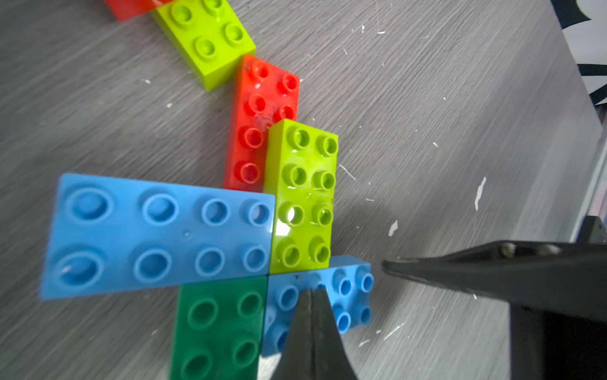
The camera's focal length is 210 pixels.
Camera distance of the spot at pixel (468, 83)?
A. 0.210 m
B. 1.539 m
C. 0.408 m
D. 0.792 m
A

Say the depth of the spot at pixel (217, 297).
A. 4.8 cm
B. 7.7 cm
B

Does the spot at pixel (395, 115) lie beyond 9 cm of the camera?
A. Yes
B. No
A

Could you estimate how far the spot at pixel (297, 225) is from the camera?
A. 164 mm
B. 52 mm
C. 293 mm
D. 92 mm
D

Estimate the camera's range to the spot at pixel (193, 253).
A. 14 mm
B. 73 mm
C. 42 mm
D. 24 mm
B

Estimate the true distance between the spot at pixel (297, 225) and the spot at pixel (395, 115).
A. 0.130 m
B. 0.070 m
A

